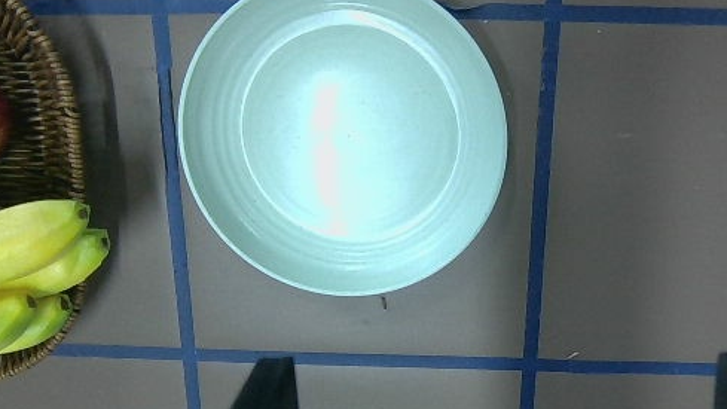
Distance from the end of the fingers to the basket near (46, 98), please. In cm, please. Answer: 38.5 centimeters, roughly.
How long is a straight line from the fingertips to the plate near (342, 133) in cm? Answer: My estimate: 29.7 centimeters.
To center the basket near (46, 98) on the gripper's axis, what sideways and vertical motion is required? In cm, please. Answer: You'd move 26.7 centimeters to the left and 4.5 centimeters up.
